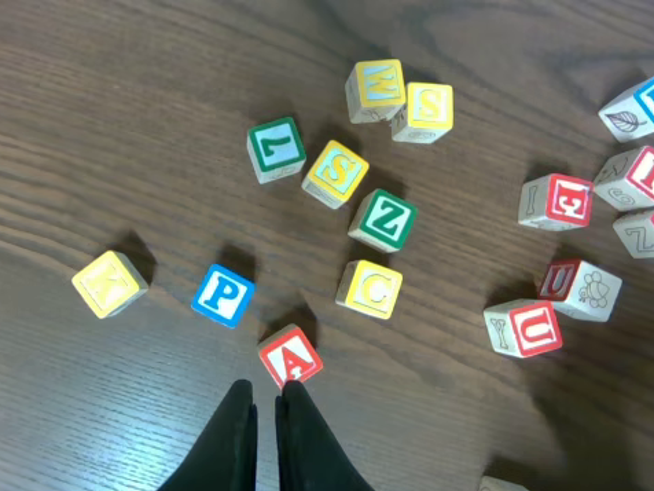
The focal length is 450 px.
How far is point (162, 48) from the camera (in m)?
0.313
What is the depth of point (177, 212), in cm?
30.3
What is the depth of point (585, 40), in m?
0.332
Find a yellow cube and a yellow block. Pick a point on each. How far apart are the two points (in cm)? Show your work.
Yellow cube: at (371, 282), depth ≈ 27.6 cm
Yellow block: at (429, 109), depth ≈ 28.7 cm
Difference in the image plane ≈ 11.8 cm
Depth difference = 28.7 - 27.6 = 1.1 cm
Total distance = √(difference in the image plane² + depth difference²) = √(11.8² + 1.1²) = 11.9 cm
